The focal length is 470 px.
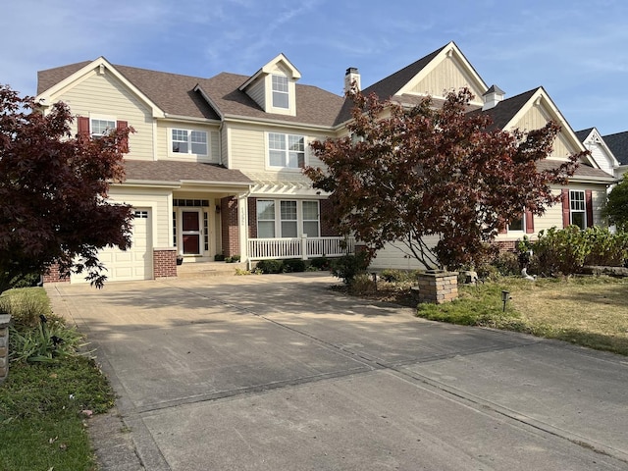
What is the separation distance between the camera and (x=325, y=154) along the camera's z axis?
10.0 metres

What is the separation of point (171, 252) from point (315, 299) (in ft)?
25.9

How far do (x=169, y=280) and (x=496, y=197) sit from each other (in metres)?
11.3

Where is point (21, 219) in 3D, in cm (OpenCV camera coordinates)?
(-338, -19, 545)

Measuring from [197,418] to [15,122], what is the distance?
447 cm

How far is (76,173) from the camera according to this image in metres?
6.21

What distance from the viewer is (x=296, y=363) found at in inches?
226

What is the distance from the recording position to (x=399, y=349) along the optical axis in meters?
6.37

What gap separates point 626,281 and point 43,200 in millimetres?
14121

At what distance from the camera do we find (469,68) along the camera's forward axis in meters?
21.1

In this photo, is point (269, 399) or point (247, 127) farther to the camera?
point (247, 127)

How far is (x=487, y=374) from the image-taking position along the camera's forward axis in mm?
5273

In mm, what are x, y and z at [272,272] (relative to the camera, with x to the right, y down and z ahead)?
(-1657, 1462, 18719)

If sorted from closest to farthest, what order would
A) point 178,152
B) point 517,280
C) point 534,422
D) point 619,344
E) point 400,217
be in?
point 534,422
point 619,344
point 400,217
point 517,280
point 178,152

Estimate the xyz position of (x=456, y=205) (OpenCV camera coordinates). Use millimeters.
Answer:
(2701, -566, 8914)

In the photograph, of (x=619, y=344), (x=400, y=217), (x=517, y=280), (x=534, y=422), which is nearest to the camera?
(x=534, y=422)

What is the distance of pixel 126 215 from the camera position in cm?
642

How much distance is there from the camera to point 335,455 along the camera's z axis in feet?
11.2

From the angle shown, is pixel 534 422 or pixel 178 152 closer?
pixel 534 422

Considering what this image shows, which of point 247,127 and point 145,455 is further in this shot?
point 247,127

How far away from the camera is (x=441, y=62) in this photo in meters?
20.6

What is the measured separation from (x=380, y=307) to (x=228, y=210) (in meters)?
11.2

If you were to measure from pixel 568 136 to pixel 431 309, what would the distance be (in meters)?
14.8
